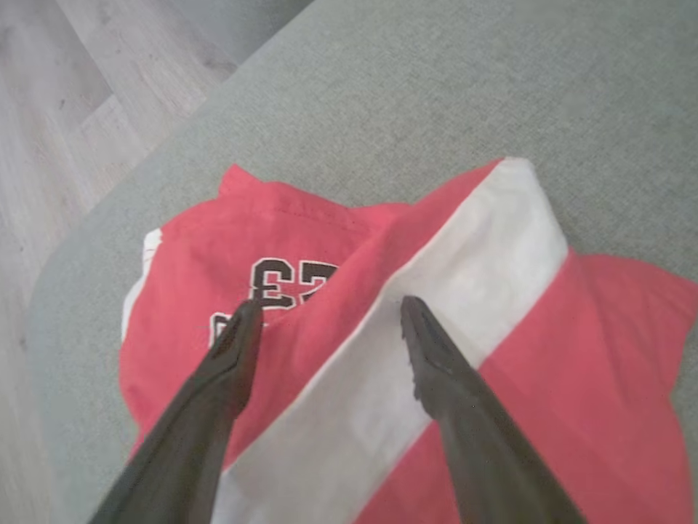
**is the camera less than 0.4 m away from point x=454, y=103
Reply YES or NO.**
YES

**is the camera less than 0.46 m away from point x=367, y=203
Reply YES or NO.**
YES

**is the camera less than 0.53 m away from point x=243, y=111
Reply YES or NO.**
YES

**is the camera less than 0.6 m away from point x=81, y=77
Reply YES or NO.**
NO

**is the camera less than 0.05 m away from point x=205, y=314
Reply YES or NO.**
NO

**is the camera less than 0.3 m away from point x=496, y=58
Reply YES or NO.**
YES

**Can you tell how far point x=59, y=203 is from the camera (m)? Digits only.**
0.850

**I'd like to know the distance between point x=367, y=203 and point x=243, y=111. [m] Digits only.**
0.133

